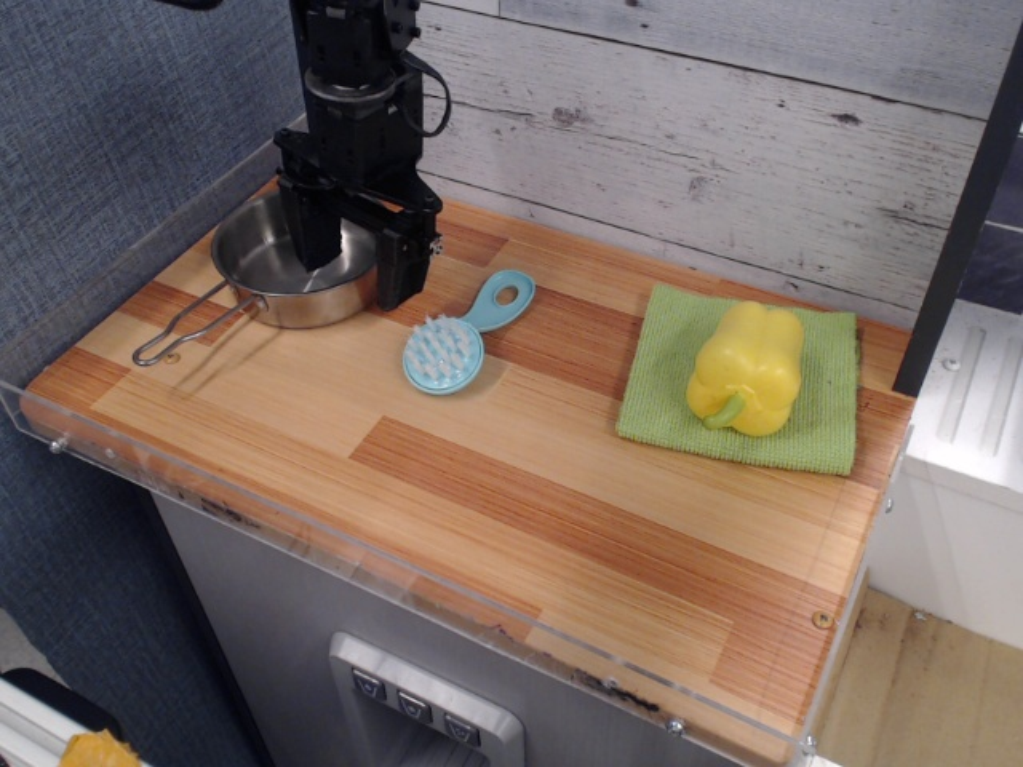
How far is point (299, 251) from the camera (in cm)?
49.6
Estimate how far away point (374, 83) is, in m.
0.419
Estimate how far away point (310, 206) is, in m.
0.483
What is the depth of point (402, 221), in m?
0.447
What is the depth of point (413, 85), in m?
0.442
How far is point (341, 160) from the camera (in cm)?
44.1
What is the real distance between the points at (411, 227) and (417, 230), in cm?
0.6
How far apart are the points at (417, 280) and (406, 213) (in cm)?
4.5
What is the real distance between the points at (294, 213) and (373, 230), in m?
0.044
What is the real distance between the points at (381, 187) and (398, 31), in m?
0.069
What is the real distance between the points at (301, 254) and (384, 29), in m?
0.137
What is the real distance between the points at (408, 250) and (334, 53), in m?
0.092
